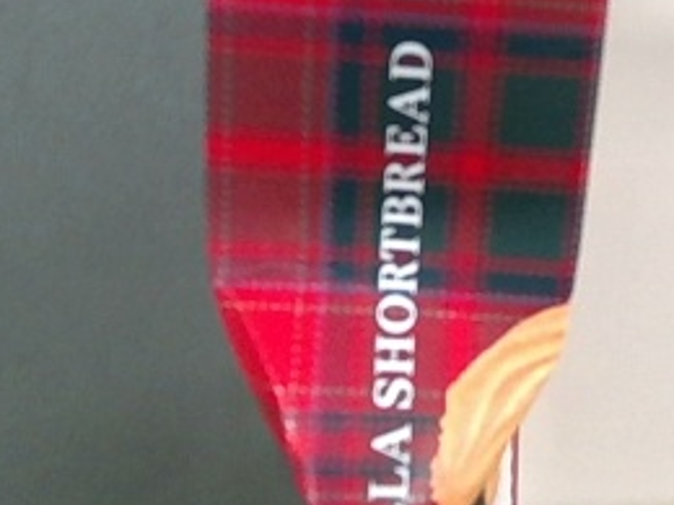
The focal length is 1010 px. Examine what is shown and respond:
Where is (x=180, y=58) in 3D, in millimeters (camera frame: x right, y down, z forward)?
(-44, -56, 291)

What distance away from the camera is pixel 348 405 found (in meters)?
0.111

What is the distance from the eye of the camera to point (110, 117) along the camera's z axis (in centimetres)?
29.7

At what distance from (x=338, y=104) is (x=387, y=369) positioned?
0.095 ft

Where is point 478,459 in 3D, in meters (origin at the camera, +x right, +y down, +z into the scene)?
(0.016, 0.022, 0.112)

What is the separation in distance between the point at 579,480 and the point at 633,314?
0.059m

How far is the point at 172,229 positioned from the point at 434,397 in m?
0.207

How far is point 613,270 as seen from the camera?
1.019 feet

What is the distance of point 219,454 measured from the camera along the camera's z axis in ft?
1.084

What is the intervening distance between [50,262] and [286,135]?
223 mm

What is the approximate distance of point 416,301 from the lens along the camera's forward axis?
10.7 cm

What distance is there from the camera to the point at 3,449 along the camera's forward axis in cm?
33.0

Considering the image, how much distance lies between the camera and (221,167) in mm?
104

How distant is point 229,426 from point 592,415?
115mm

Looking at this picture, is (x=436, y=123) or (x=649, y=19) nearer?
(x=436, y=123)

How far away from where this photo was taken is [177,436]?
1.077ft

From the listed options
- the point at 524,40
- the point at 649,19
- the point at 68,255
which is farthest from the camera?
the point at 68,255

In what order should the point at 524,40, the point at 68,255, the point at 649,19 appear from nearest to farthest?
the point at 524,40, the point at 649,19, the point at 68,255

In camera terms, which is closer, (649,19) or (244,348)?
(244,348)

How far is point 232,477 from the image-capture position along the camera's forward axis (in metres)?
0.333

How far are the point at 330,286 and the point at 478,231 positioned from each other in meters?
0.016

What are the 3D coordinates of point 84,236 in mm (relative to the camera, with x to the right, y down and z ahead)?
(-73, -6, 308)

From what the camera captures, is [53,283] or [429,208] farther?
[53,283]
